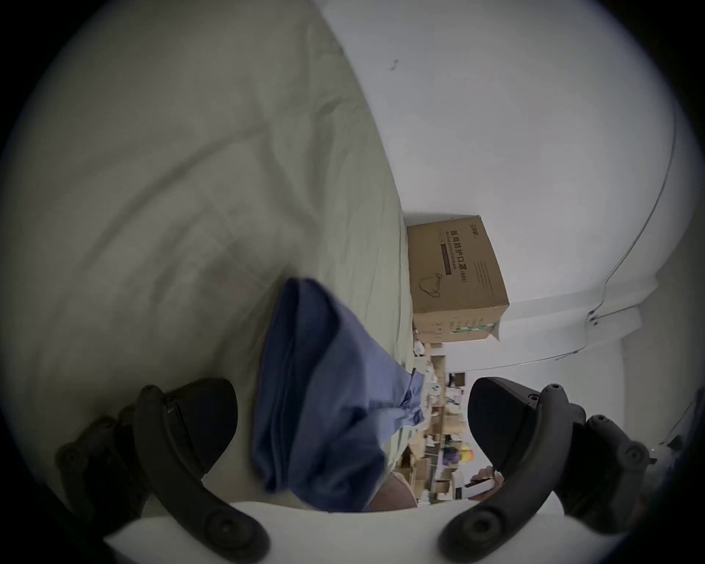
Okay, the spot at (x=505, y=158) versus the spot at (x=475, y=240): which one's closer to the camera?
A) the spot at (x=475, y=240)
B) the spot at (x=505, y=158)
B) the spot at (x=505, y=158)
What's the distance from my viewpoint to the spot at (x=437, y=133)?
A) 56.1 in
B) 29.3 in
B) 29.3 in
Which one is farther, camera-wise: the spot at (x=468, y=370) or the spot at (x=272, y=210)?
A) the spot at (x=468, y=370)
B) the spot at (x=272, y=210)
A) the spot at (x=468, y=370)
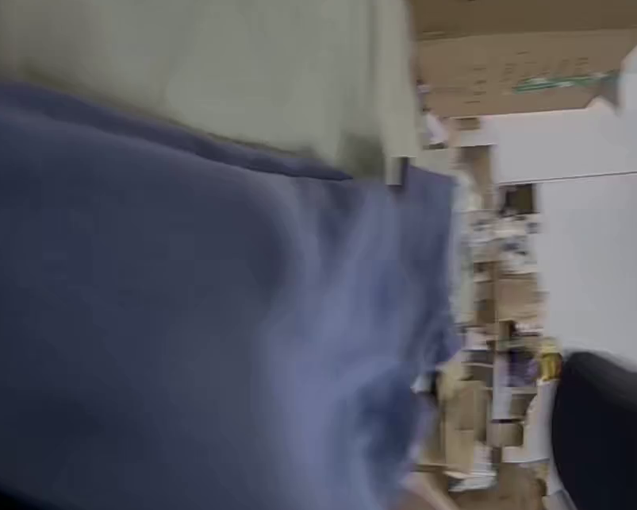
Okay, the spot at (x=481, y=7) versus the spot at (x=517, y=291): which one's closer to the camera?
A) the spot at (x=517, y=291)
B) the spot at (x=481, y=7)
B) the spot at (x=481, y=7)
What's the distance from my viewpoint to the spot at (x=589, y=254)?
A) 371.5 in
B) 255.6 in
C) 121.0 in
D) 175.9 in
C) 121.0 in
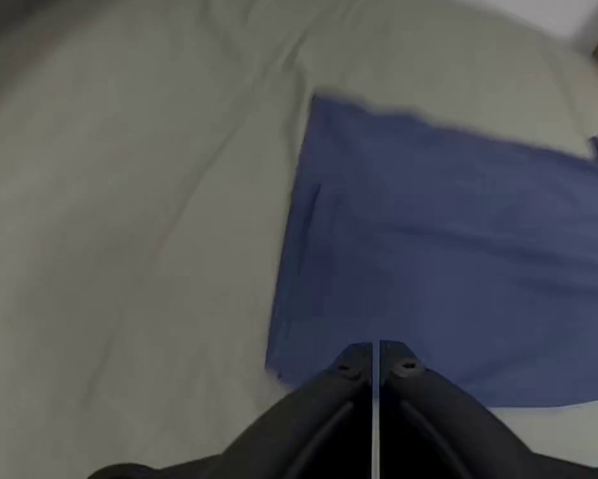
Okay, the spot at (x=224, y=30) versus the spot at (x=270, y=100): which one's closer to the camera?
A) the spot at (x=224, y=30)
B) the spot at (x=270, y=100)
B) the spot at (x=270, y=100)
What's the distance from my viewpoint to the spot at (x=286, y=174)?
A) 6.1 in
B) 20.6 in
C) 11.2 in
C) 11.2 in
